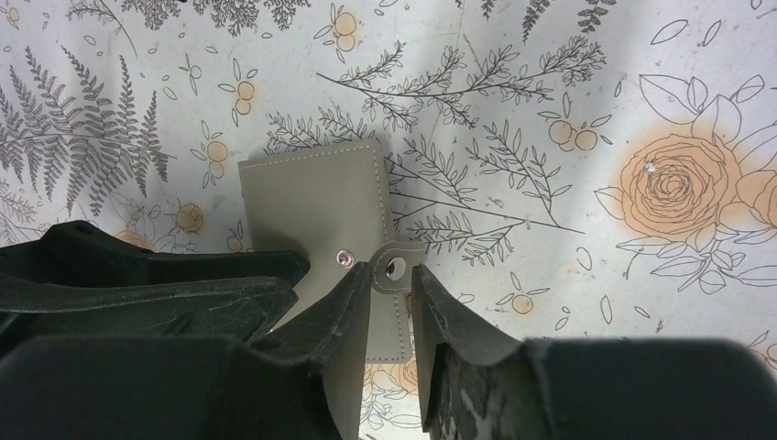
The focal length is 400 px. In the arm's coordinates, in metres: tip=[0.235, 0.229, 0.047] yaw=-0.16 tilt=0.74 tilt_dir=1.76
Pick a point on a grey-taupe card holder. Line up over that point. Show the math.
Grey-taupe card holder: at (316, 188)
Where the gripper would land: (395, 268)
Gap right in the image ≈ -0.046 m
Gap up in the image ≈ 0.028 m
Image right, in the arm's axes = (cos(yaw), sin(yaw)) = (cos(-0.16), sin(-0.16)) = (0.987, -0.159)
Image up, in the arm's axes = (-sin(yaw), cos(yaw)) = (0.159, 0.987)
Move = gap right × image right + gap up × image up = -0.046 × (0.987, -0.159) + 0.028 × (0.159, 0.987) = (-0.041, 0.035) m
New position = tip + move = (0.235, 0.229) + (-0.041, 0.035) = (0.194, 0.264) m
Length of the move = √((-0.041)² + 0.035²) = 0.054 m
Already lined up (within 0.02 m)? 0.054 ≥ 0.02, so no
